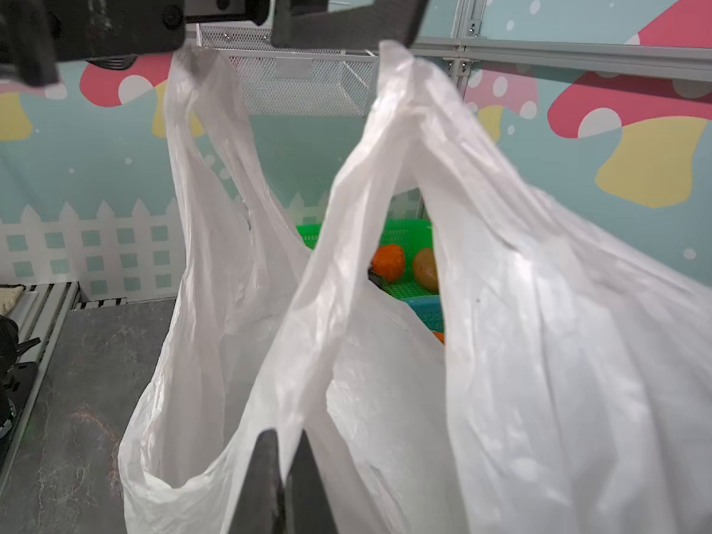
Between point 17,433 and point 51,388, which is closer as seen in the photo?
point 17,433

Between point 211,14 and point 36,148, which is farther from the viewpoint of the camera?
point 36,148

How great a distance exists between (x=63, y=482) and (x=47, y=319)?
298mm

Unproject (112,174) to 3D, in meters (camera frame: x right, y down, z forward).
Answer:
(-0.421, -0.149, 0.616)

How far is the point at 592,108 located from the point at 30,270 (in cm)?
92.9

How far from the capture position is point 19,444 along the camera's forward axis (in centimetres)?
41.9

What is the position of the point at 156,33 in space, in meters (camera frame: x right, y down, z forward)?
(-0.070, -0.077, 0.124)

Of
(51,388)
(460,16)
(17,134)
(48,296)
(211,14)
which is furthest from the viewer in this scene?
(460,16)

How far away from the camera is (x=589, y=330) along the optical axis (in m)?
0.077

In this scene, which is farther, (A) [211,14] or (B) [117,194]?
(B) [117,194]

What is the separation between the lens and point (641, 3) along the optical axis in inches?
20.77

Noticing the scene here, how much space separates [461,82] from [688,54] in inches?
14.74

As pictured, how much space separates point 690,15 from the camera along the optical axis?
19.24 inches

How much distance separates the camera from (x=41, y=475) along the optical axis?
1.311 ft

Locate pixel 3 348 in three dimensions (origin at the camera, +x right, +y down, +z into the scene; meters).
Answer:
(-0.376, 0.083, 0.372)

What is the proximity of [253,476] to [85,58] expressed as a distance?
12.9 cm

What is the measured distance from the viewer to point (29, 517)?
0.366 m

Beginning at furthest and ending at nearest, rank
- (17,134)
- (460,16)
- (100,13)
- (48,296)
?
1. (460,16)
2. (48,296)
3. (17,134)
4. (100,13)

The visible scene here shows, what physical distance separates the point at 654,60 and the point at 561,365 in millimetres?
552

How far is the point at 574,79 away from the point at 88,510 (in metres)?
0.787

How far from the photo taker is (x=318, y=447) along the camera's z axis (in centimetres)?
9.7

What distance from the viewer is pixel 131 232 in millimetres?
674

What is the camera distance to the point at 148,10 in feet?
0.390
